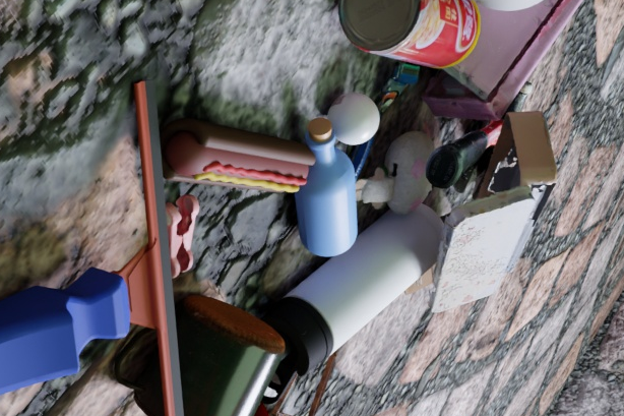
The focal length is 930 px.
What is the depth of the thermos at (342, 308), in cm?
85.4
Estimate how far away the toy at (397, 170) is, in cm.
85.5
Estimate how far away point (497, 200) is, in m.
0.81
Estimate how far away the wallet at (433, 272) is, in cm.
101.9
